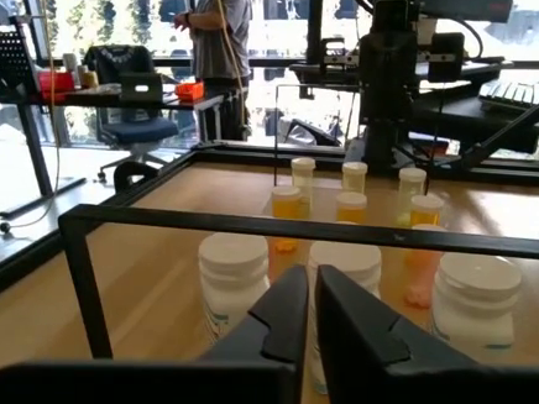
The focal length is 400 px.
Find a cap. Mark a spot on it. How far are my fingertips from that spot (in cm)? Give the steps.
Where the fingertips would meet: pixel (312, 284), depth ≈ 11.0 cm
Cap: pixel (427, 204), depth ≈ 35.9 cm
Ahead = object depth - fingertip depth = 35.9 - 11.0 = 24.9 cm
Right of the fingertips ≈ 12.6 cm
Down from the fingertips ≈ -2.8 cm
Total distance = √(ahead² + right² + down²) = √(24.9² + 12.6² + (-2.8)²) = 28.0 cm
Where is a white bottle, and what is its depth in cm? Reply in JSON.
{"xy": [476, 279], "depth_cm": 21.3}
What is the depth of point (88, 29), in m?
3.164
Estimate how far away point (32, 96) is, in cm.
208.8
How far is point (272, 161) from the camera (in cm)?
80.3
